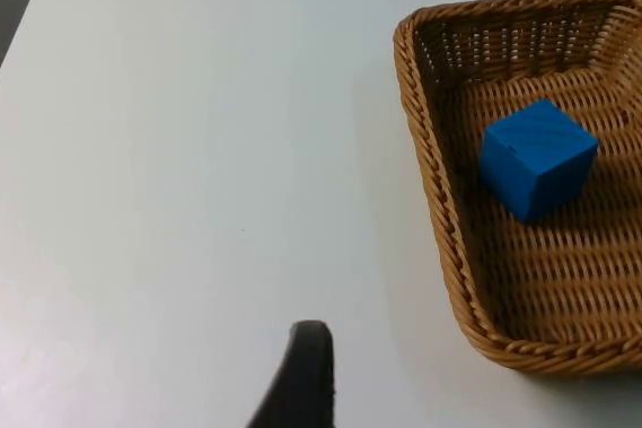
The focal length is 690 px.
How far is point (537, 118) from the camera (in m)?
0.457
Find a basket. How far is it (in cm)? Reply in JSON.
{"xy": [437, 191], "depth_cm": 42.4}
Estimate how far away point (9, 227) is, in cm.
52.9
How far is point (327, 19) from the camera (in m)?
0.660
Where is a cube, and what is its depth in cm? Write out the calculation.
Position in the image: (538, 159)
Edges: (487, 186), (585, 131)
Span in the image = √((585 - 487)² + (186 - 131)²) = 112 px
Real span ≈ 7.3 cm
Distance = focal length · real span / span in the image = 690 · 7.3 / 112 = 45.0 cm
